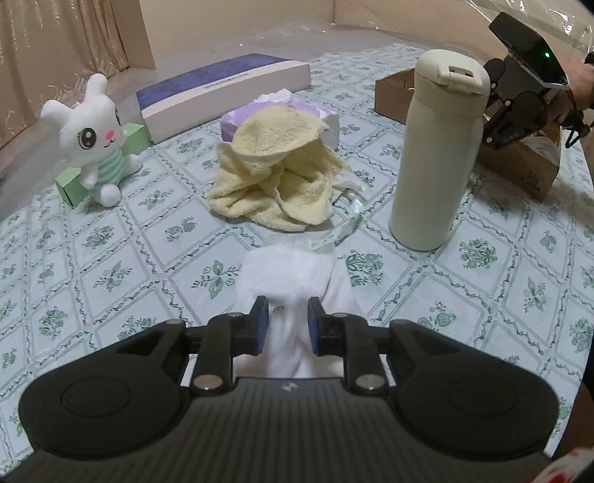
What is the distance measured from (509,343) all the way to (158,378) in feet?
0.86

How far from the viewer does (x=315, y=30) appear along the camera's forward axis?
1.15 meters

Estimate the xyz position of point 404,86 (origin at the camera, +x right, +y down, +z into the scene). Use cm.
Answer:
(22.8, -29.7, 46.2)

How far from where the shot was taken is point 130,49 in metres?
1.14

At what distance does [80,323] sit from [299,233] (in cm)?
25.5

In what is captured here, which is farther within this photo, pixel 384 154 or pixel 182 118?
pixel 182 118

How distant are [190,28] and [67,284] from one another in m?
1.25

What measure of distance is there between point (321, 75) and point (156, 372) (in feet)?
2.28

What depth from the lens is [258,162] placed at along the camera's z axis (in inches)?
10.04

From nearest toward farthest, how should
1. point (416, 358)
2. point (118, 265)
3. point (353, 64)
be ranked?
1. point (416, 358)
2. point (118, 265)
3. point (353, 64)

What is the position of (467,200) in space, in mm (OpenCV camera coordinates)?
(220, -43, 291)

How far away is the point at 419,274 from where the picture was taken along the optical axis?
0.771 ft

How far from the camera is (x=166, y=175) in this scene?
0.37m

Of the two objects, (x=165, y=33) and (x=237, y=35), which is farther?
(x=237, y=35)

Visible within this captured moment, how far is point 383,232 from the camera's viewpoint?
10.81 inches

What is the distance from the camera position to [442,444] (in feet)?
0.12

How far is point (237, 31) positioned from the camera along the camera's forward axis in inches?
43.90

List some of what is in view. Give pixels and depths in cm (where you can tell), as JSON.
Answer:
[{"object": "green box", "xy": [134, 135], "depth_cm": 41.1}, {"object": "floral tablecloth", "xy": [111, 260], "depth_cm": 27.4}, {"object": "white cloth", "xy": [293, 271]}, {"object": "flat blue-topped box", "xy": [223, 89], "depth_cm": 45.6}]
